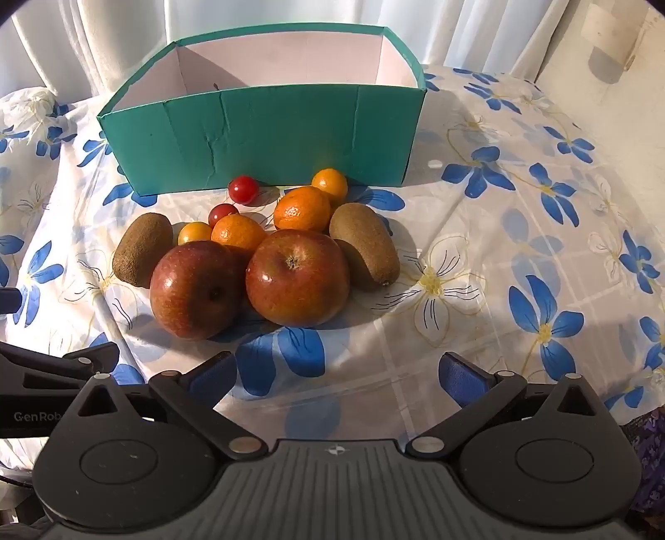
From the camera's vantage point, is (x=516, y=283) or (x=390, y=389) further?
(x=516, y=283)

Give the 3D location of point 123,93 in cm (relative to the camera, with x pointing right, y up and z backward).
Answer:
(-20.8, 18.3, -20.9)

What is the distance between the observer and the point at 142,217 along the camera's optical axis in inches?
8.57

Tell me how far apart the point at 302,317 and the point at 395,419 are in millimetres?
92

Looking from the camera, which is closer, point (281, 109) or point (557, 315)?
point (281, 109)

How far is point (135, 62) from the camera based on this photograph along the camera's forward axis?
0.338 m

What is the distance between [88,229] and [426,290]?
1.112 feet

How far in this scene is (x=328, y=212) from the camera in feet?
0.762

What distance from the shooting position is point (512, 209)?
0.932 feet

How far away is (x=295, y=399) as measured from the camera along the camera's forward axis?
0.630 ft

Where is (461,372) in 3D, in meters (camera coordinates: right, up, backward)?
(0.050, -0.037, -0.112)

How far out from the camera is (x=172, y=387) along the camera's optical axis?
0.240 feet

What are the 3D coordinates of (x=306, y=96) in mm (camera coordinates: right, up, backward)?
(-21, 133, -195)

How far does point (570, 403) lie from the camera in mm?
64

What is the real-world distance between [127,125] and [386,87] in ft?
0.691

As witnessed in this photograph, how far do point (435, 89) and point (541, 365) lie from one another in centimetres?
41.9

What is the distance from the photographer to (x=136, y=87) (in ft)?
0.750

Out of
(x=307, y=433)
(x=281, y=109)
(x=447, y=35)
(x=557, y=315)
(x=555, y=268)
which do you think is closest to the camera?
(x=307, y=433)

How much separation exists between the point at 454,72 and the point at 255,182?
45.8 cm

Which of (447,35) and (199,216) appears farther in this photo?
(447,35)

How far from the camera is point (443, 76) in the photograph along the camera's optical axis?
0.434m

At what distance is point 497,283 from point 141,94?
1.318ft

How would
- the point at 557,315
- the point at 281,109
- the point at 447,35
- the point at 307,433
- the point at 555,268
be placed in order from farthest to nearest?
the point at 447,35 → the point at 555,268 → the point at 557,315 → the point at 281,109 → the point at 307,433
